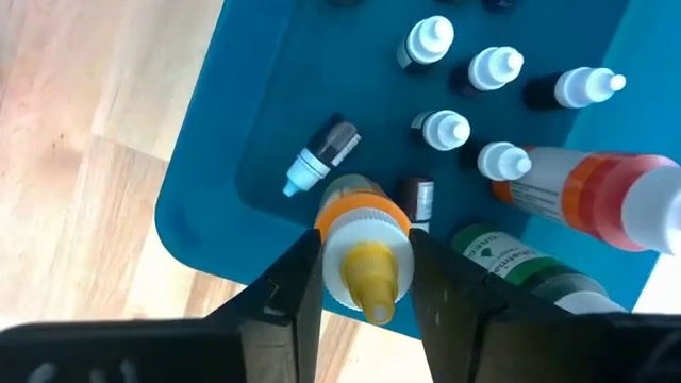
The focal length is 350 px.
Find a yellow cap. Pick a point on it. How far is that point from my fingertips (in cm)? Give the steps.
Where the fingertips would meet: at (371, 249), depth ≈ 10.9 cm
Yellow cap: at (369, 262), depth ≈ 9.0 cm
Ahead = object depth - fingertip depth = 9.0 - 10.9 = -1.9 cm
Right of the fingertips ≈ -0.2 cm
Down from the fingertips ≈ 0.0 cm
Distance = √(ahead² + right² + down²) = √((-1.9)² + (-0.2)² + 0.0²) = 1.9 cm
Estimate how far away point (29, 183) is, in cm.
18.2
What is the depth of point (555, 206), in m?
0.139
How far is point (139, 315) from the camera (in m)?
0.196
